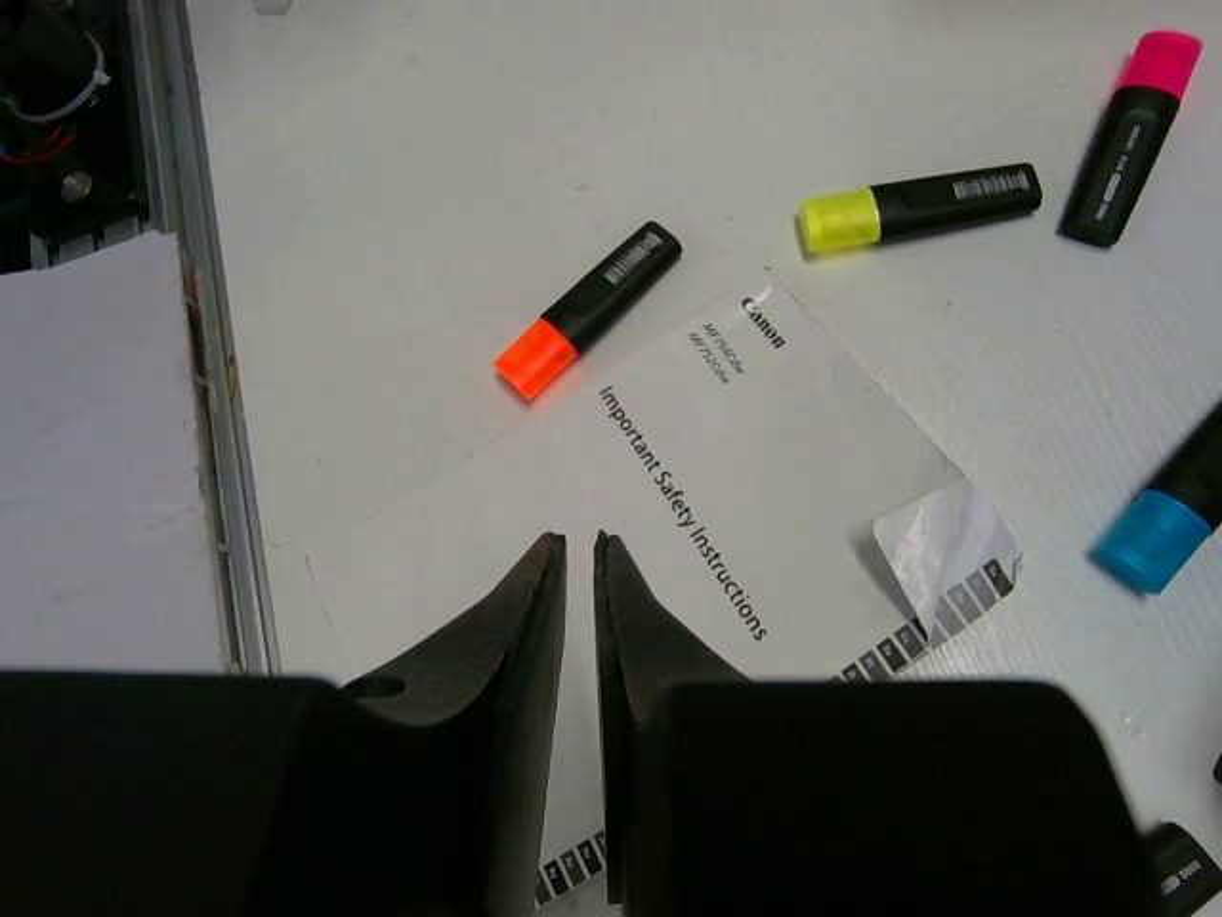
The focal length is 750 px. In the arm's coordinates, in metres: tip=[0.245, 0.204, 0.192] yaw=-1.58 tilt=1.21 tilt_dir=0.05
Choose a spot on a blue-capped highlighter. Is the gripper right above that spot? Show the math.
Blue-capped highlighter: pixel (1173, 514)
Going straight down, the gripper lands at: (660, 638)
Offset right in the image: about 0.200 m
Offset up in the image: about 0.044 m
Image right, in the arm's axes = (cos(yaw), sin(yaw)) = (cos(-1.58), sin(-1.58)) = (-0.009, -1.000)
Image up, in the arm's axes = (-sin(yaw), cos(yaw)) = (1.000, -0.009)
Move = offset right * image right + offset up * image up = 0.200 * (-0.009, -1.000) + 0.044 * (1.000, -0.009) = (0.042, -0.200) m
Target = tip + move = (0.245, 0.204) + (0.042, -0.200) = (0.287, 0.004) m
Distance to move = sqrt(0.042^2 + (-0.200)^2) = 0.204 m
Lined up (within 0.02 m)? 0.204 >= 0.02, so no
